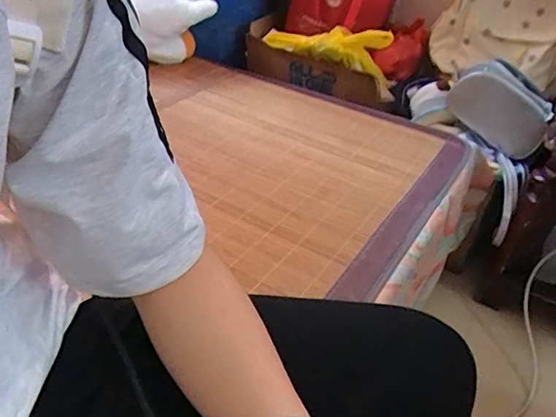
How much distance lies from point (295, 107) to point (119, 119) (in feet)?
2.66

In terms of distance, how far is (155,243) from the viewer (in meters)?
0.34

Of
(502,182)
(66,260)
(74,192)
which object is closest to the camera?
(74,192)

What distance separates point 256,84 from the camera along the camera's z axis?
113.8 centimetres

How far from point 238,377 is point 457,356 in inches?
7.95

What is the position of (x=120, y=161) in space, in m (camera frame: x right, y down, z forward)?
(-0.091, -0.027, 0.294)

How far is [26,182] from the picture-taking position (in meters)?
0.29

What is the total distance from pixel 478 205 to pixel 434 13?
1.513 ft

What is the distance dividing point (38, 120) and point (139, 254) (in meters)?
0.11

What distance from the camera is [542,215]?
3.098 feet

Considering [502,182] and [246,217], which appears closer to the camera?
[246,217]

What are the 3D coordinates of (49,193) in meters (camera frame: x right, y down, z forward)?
(-0.134, -0.009, 0.297)

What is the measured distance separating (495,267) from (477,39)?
51.9cm

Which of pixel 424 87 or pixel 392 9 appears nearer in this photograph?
pixel 424 87

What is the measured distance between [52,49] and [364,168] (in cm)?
71.4

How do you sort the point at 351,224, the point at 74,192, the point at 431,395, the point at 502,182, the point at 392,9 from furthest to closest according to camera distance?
the point at 392,9 → the point at 502,182 → the point at 351,224 → the point at 431,395 → the point at 74,192

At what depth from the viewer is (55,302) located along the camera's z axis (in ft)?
1.33

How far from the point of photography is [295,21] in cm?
129.3

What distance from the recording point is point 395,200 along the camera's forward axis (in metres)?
0.83

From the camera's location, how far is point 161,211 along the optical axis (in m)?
0.33

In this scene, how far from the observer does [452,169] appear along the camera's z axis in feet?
2.93

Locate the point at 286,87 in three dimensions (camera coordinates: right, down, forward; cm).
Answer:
(1.9, -28.2, 117.8)

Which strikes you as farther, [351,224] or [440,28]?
[440,28]
